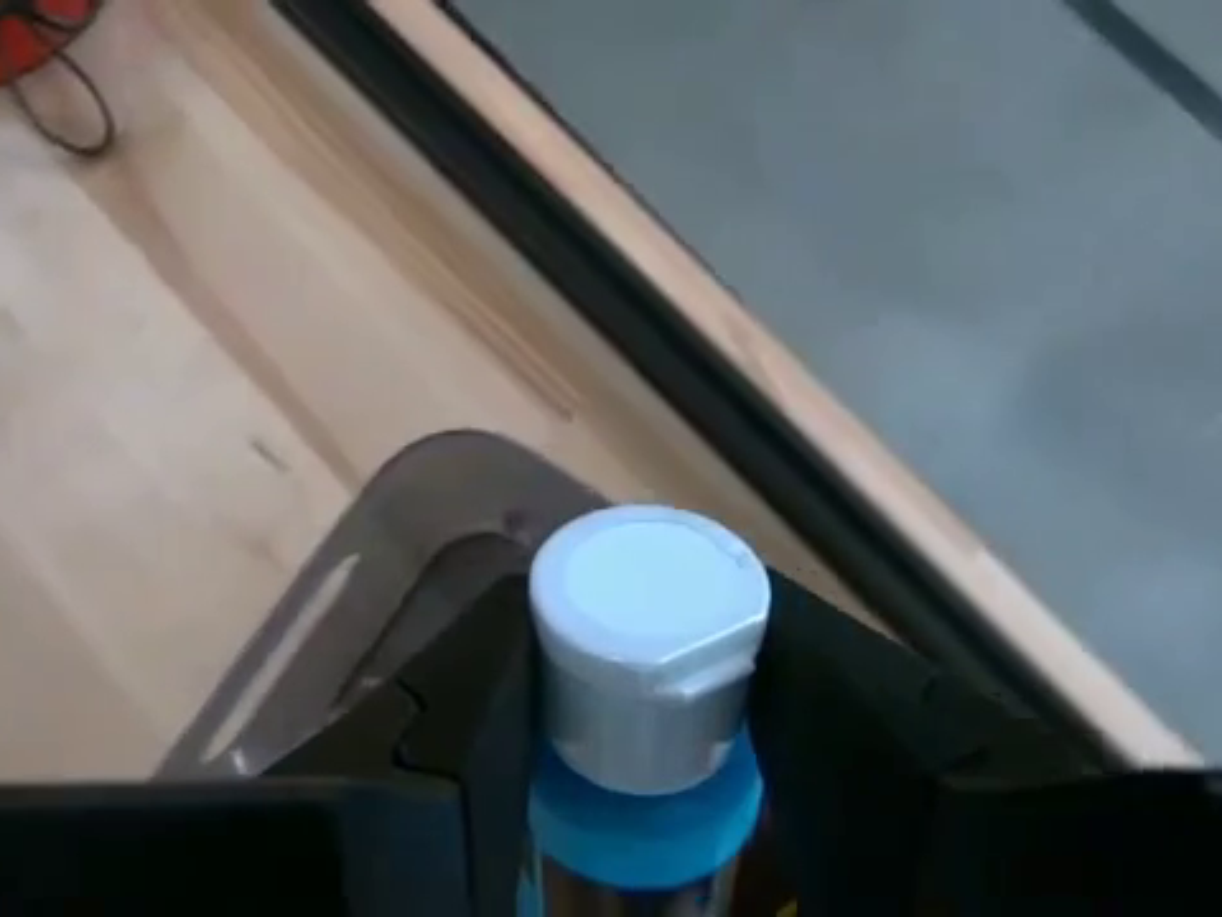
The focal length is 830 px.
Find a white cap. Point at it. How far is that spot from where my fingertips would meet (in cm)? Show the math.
Where the fingertips would meet: at (650, 599), depth ≈ 10.9 cm
White cap: at (650, 589), depth ≈ 9.2 cm
Ahead = object depth - fingertip depth = 9.2 - 10.9 = -1.7 cm
Right of the fingertips ≈ -0.2 cm
Down from the fingertips ≈ -0.4 cm
Total distance = √(ahead² + right² + down²) = √((-1.7)² + (-0.2)² + (-0.4)²) = 1.8 cm
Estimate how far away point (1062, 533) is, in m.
1.14
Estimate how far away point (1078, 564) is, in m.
1.13
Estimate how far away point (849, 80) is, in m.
1.28
